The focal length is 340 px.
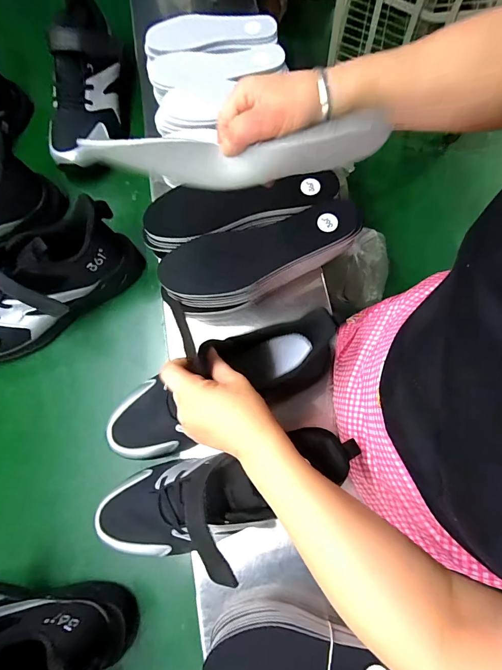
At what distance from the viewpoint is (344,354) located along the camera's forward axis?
43.3 centimetres

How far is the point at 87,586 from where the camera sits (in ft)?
1.342

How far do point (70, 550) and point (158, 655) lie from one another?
16.3 cm

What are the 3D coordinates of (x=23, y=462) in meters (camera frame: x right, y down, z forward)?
(-0.308, 0.179, 0.478)

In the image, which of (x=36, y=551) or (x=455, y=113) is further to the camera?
(x=36, y=551)

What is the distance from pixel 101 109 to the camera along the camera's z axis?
59.5cm

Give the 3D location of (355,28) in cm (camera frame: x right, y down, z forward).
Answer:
(39.4, -111.5, 132.3)

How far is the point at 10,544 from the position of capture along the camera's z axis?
1.439 feet

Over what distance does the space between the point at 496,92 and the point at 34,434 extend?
63.6 cm

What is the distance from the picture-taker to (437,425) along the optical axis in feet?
0.723

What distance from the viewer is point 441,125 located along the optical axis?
308 mm

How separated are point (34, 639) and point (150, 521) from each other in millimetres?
150

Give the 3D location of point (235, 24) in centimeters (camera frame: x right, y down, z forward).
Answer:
(-2.2, -50.8, 61.1)

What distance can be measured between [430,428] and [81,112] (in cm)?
66.3

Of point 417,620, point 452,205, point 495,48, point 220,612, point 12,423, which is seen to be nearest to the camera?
point 417,620

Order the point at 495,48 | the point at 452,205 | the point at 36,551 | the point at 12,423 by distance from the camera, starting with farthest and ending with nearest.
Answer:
the point at 452,205
the point at 12,423
the point at 36,551
the point at 495,48

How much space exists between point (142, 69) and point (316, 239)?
1.554 feet

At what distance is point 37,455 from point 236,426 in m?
0.358

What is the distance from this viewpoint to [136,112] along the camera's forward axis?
771mm

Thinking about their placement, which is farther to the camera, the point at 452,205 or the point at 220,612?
the point at 452,205

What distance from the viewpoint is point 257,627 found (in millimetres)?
326

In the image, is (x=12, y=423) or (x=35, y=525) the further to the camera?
(x=12, y=423)

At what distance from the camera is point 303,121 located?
29.3 centimetres
